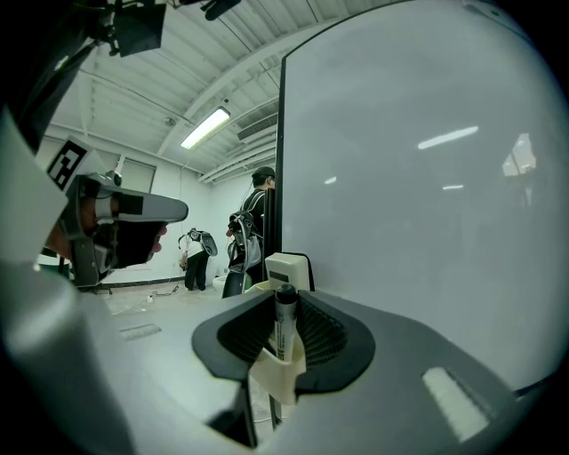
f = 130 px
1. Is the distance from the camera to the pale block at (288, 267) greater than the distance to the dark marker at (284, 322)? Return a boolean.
true
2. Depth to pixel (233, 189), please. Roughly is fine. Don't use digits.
three thousand one hundred twenty-eight millimetres
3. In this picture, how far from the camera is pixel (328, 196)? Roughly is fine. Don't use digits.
one hundred eighty-one millimetres
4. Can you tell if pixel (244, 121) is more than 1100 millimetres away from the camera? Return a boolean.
true
